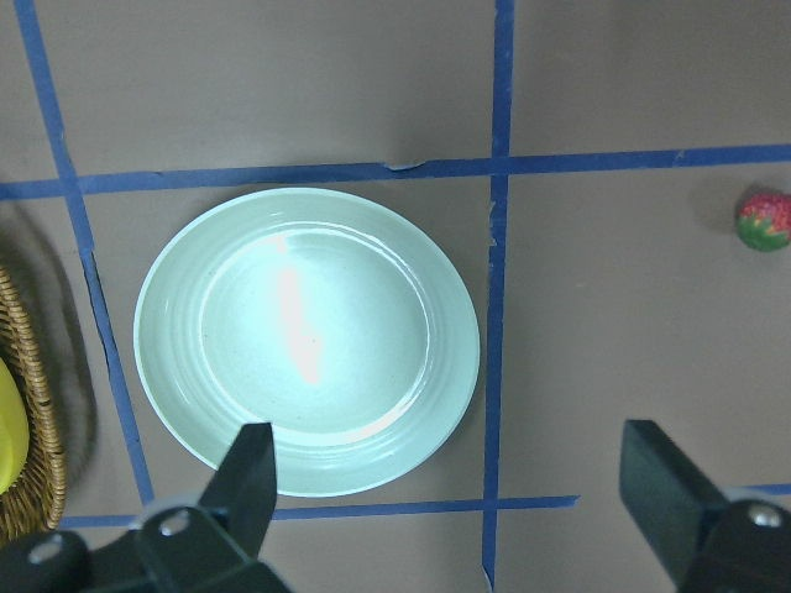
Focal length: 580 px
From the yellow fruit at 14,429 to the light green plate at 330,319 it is 195 mm.
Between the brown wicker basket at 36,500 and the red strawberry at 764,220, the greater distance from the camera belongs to the brown wicker basket.
